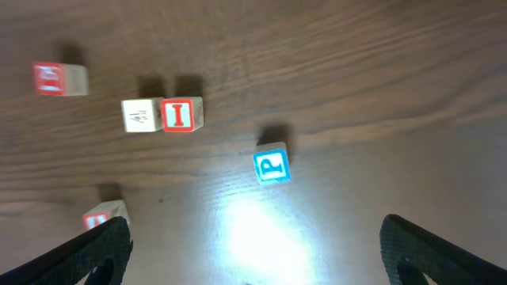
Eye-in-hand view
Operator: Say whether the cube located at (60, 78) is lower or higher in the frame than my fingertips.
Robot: higher
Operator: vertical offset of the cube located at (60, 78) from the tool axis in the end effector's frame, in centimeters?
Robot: 2.5 up
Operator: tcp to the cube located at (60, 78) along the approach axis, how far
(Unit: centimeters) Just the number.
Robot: 17.1
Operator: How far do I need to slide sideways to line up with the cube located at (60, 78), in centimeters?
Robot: 18.1 left
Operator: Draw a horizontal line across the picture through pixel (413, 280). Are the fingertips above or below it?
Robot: above
